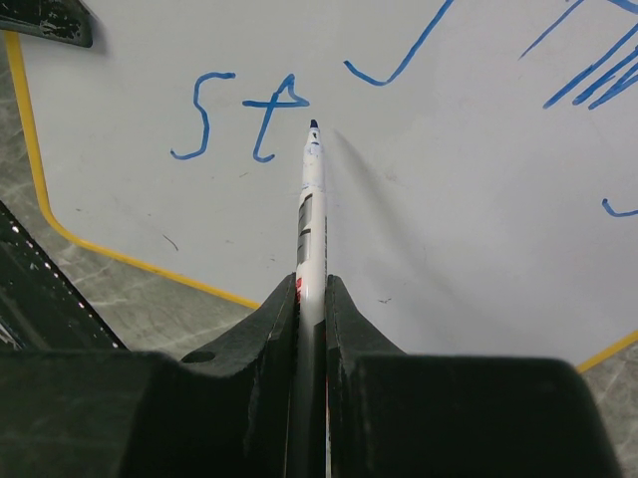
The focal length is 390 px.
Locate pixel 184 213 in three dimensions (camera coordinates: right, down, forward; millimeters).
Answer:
(-76, -12, 208)

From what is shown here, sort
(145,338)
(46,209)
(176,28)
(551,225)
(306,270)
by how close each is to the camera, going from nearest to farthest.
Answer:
1. (306,270)
2. (176,28)
3. (551,225)
4. (46,209)
5. (145,338)

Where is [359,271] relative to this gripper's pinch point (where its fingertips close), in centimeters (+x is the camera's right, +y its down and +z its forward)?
(2.3, 0.0, 6.1)

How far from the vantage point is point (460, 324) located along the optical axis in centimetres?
22.2

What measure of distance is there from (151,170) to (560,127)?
0.183 meters

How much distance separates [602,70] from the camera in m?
0.135

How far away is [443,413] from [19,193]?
37.5 cm

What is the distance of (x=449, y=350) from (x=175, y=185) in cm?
18.2

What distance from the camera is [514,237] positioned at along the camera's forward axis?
182 millimetres

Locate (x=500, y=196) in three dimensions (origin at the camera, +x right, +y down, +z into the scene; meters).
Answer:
(0.076, -0.018, 0.170)

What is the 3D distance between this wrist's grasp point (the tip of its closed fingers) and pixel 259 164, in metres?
0.066

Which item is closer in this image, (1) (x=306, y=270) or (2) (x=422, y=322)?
(1) (x=306, y=270)

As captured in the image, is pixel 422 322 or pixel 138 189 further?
pixel 422 322

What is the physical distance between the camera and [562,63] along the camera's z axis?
0.136 meters

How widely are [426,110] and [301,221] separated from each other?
6.8cm

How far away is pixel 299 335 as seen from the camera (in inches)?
4.46

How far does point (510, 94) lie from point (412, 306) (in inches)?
4.72

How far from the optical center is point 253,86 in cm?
15.8

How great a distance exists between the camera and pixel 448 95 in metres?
0.149

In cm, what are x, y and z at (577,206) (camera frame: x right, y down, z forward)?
(10.9, -1.3, 16.8)

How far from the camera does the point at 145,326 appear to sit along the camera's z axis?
302 millimetres

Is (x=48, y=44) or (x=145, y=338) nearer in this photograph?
(x=48, y=44)

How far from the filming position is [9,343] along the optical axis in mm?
308

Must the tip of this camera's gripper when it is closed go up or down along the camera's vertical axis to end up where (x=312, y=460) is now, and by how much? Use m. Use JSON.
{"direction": "down", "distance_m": 0.033}

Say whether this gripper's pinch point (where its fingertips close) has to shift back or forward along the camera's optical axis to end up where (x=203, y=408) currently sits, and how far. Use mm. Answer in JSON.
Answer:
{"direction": "back", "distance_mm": 103}

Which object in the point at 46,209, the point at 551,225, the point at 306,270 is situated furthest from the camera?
the point at 46,209

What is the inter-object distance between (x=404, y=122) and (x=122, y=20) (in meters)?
0.118
